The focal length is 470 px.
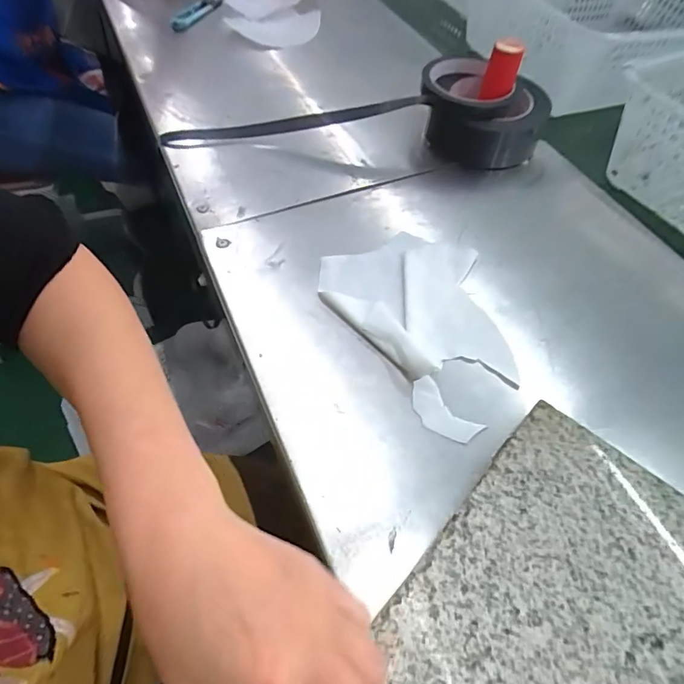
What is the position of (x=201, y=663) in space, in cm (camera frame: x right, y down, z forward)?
(-5.1, 11.7, 17.0)

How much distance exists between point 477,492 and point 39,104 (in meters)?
0.958

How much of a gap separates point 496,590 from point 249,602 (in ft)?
0.464

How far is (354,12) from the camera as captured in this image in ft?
2.508

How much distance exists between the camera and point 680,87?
54.6 centimetres

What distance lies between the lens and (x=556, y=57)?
573 millimetres

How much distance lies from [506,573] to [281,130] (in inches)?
18.05

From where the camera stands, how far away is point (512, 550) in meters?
0.262

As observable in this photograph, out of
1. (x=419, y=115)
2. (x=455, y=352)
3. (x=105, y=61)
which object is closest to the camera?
(x=455, y=352)

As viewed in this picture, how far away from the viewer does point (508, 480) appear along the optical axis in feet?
0.934

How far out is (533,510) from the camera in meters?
0.275

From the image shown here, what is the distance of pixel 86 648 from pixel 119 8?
2.923 ft

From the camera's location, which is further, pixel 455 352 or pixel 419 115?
pixel 419 115

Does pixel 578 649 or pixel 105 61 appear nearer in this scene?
pixel 578 649

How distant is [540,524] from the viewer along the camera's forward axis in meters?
0.270

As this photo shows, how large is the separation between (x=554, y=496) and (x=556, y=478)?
0.012 metres

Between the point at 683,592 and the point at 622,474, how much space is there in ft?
0.214

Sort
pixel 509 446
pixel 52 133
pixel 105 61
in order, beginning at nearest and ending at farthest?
pixel 509 446
pixel 52 133
pixel 105 61

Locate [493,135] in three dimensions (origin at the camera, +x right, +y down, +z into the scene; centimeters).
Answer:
(15.5, -21.0, 47.5)

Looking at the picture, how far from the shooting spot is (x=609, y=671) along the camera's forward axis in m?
0.232

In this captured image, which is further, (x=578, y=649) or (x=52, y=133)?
(x=52, y=133)

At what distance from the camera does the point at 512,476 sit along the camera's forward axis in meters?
0.287

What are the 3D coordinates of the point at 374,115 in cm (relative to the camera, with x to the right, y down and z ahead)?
(3.4, -24.1, 49.5)
